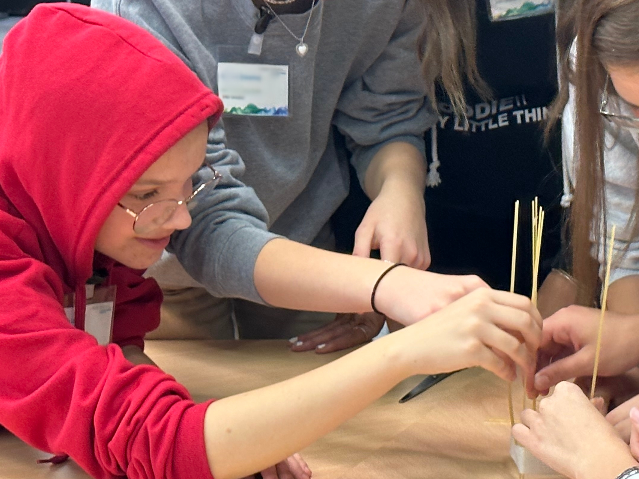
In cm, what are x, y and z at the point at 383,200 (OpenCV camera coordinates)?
(9, -5, 162)

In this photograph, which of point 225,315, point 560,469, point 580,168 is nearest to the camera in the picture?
point 560,469

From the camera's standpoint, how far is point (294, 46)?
5.36ft

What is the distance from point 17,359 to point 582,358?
621 mm

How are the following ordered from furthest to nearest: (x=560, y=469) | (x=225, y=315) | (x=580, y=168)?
(x=225, y=315) > (x=580, y=168) > (x=560, y=469)

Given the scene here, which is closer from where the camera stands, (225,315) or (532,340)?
(532,340)

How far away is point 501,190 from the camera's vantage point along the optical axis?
73.2 inches

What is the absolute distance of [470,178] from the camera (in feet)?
6.11

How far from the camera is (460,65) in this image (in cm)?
171

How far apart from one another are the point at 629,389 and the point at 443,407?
0.76ft

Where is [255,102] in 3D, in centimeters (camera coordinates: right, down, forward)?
(-9, -19, 163)

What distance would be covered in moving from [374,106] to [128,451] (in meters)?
0.71

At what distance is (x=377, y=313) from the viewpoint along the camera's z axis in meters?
1.65

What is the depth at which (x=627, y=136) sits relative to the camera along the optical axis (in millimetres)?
1532

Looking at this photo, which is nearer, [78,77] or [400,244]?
[78,77]

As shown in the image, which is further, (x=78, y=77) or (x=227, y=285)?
(x=227, y=285)

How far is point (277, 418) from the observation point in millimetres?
1223

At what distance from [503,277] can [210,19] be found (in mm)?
671

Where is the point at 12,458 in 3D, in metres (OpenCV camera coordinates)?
(-0.33, 0.24, 1.35)

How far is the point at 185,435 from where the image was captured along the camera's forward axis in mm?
1220

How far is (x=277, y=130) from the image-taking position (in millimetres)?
1694

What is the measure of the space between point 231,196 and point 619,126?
495 mm

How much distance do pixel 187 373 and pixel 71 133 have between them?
410 millimetres
